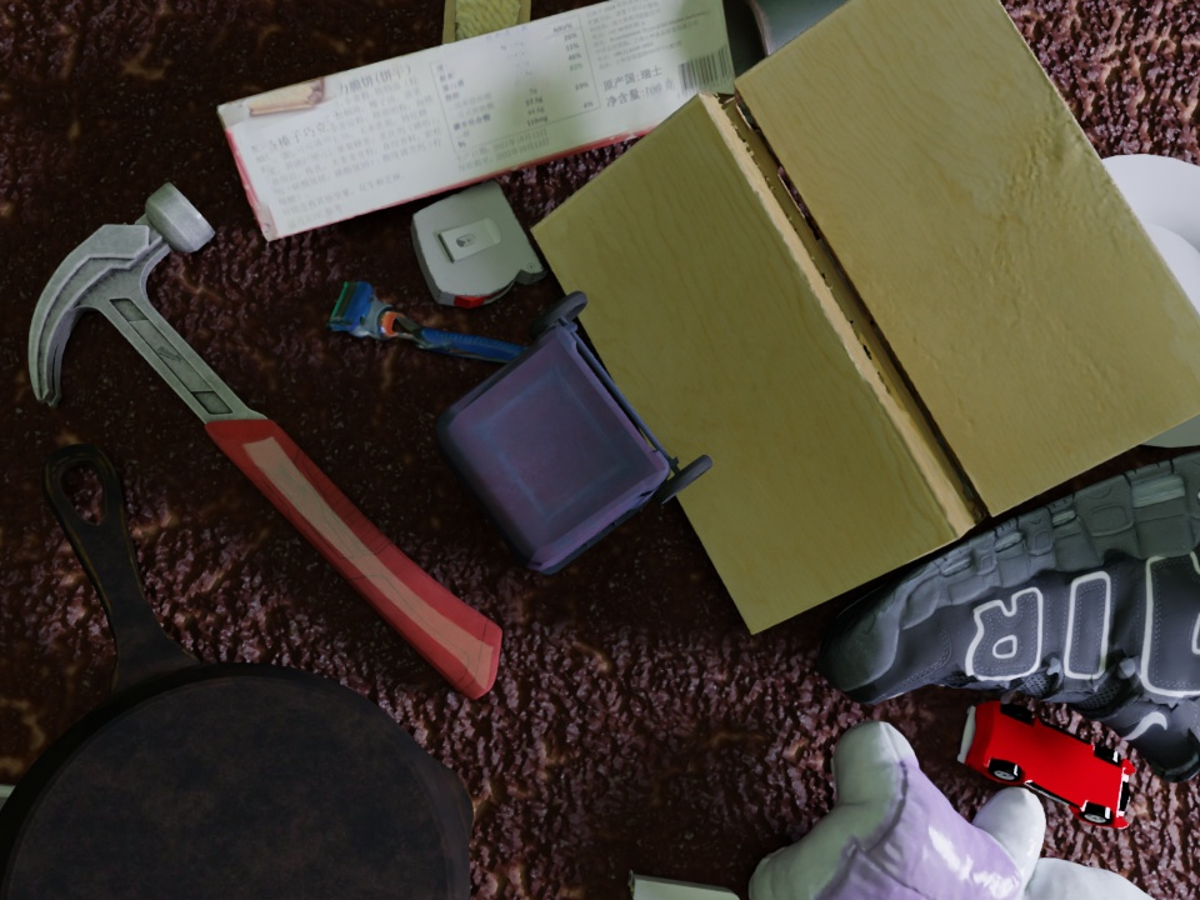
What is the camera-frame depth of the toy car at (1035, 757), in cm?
60.9
